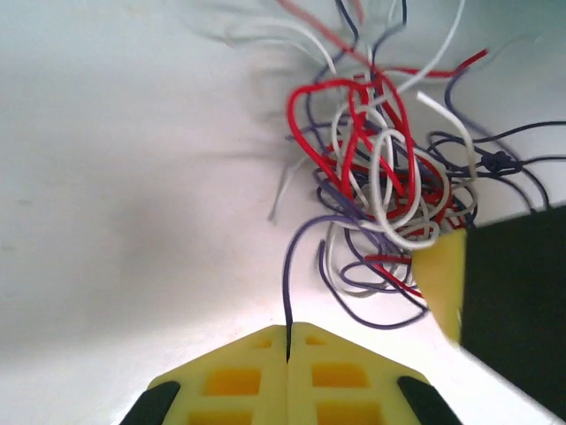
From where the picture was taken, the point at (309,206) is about 6 inches away.
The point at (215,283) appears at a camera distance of 5 inches.
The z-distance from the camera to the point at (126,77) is 5 inches.
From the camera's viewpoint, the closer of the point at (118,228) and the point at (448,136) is the point at (118,228).
